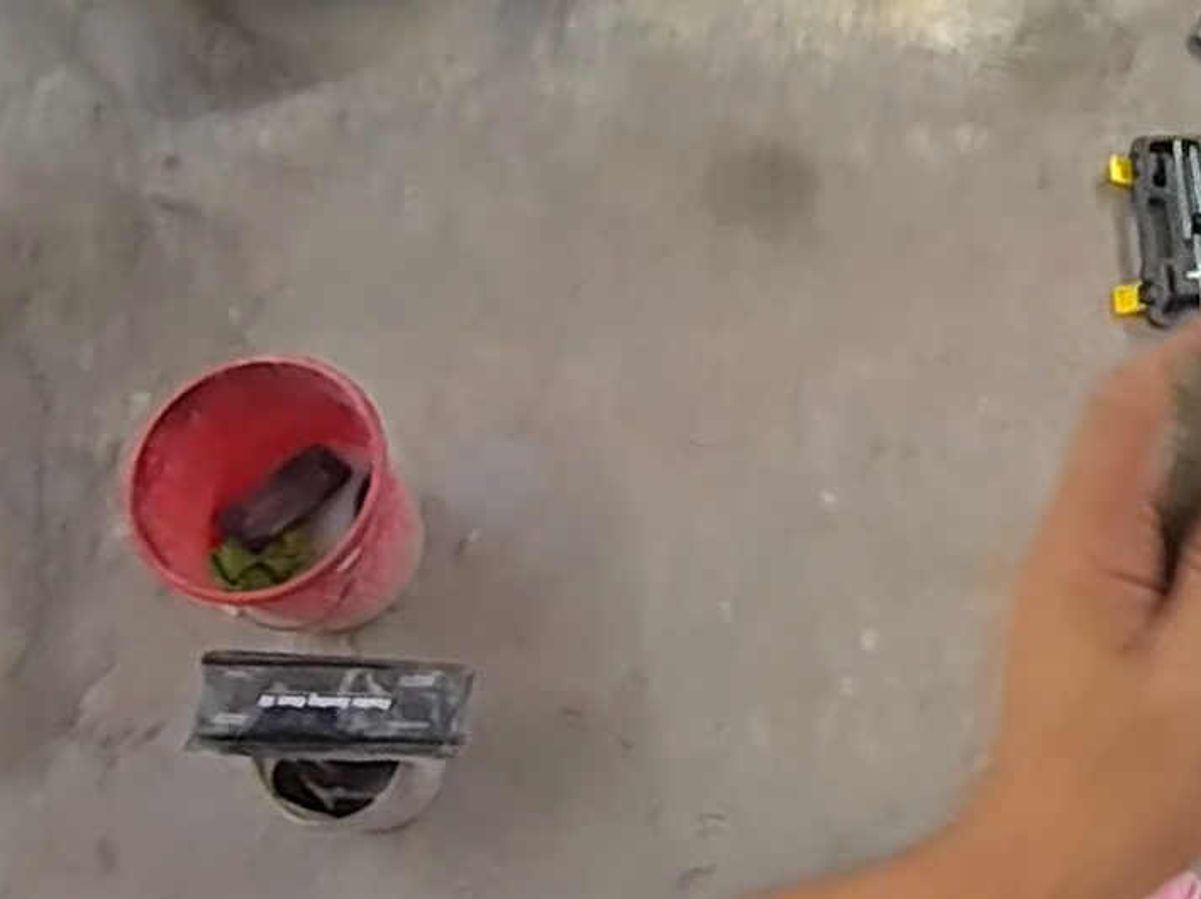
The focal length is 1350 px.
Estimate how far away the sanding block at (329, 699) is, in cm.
132.7
